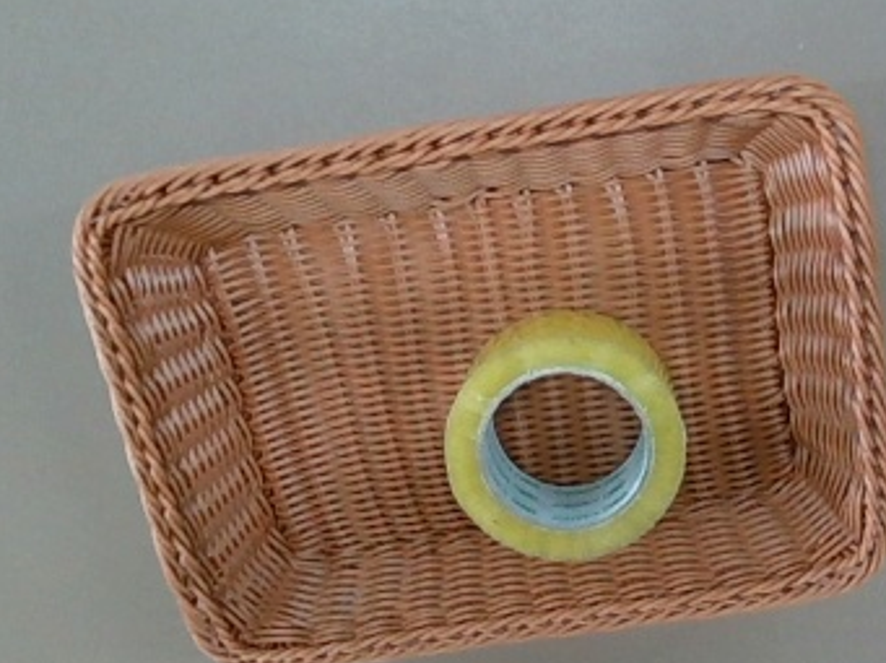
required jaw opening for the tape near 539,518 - 0.110 meters
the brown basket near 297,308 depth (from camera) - 0.499 meters
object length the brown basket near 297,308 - 0.345 meters
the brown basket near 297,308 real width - 0.245 meters
